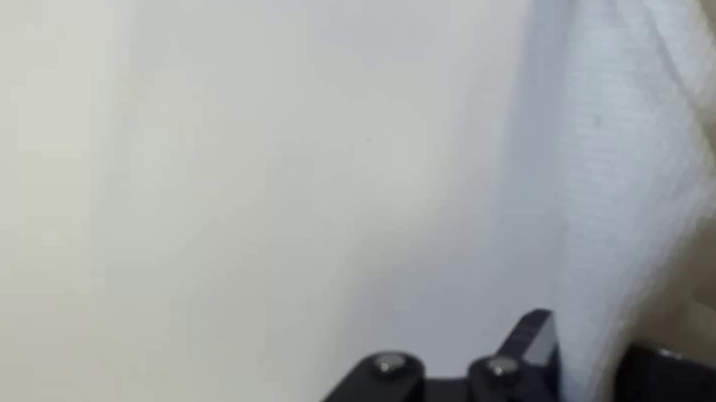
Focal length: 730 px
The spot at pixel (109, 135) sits 22.6cm from the camera.
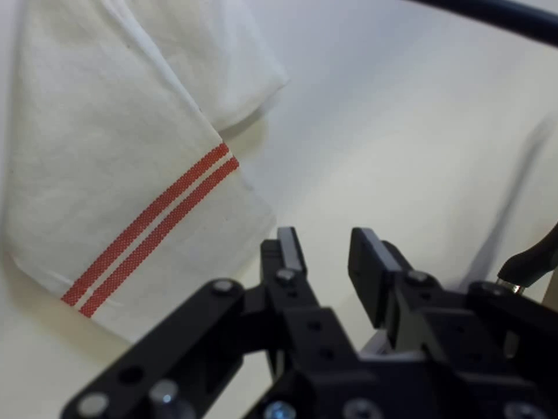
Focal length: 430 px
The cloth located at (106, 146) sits 25.5cm from the camera.
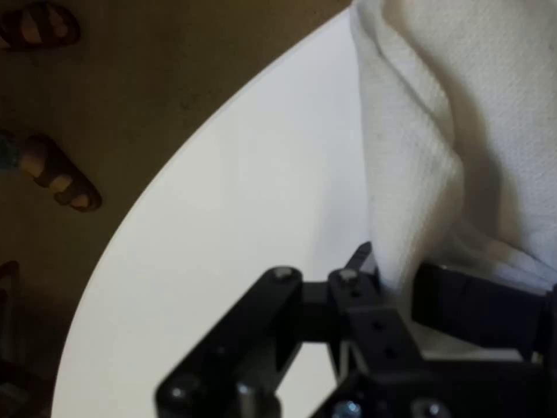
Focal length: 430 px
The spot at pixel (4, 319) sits 144.0cm from the camera.
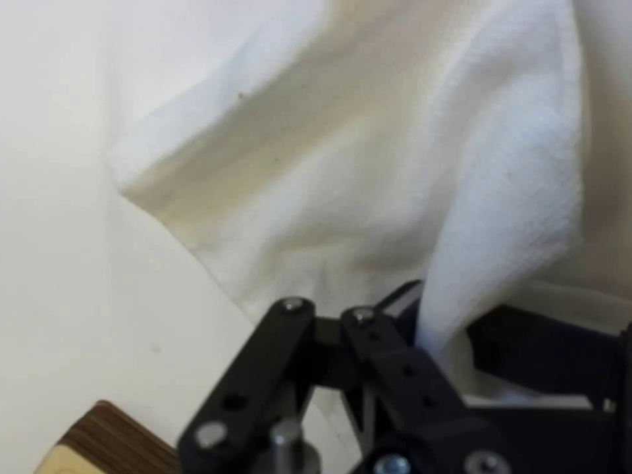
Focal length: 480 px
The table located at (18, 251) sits 20.1cm from the camera.
